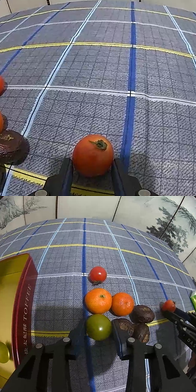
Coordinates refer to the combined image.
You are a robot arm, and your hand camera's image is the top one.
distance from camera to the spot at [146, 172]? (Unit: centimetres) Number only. 12.0
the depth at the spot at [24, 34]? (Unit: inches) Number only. 13.0
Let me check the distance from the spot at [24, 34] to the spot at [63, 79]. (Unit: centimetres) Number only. 22.0
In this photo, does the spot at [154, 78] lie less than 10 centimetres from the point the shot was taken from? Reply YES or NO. NO
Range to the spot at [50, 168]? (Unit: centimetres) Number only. 12.8
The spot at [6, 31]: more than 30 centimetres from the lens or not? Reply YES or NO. YES
